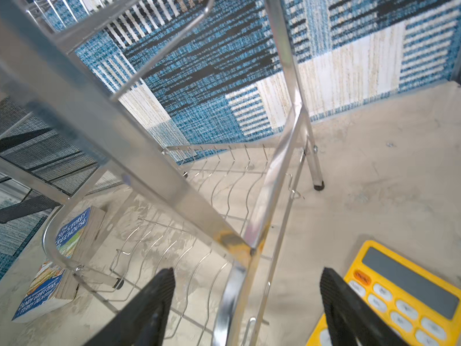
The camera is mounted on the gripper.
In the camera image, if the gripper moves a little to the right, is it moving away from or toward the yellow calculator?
Toward.

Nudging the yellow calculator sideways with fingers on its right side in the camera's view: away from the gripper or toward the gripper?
Toward the gripper.

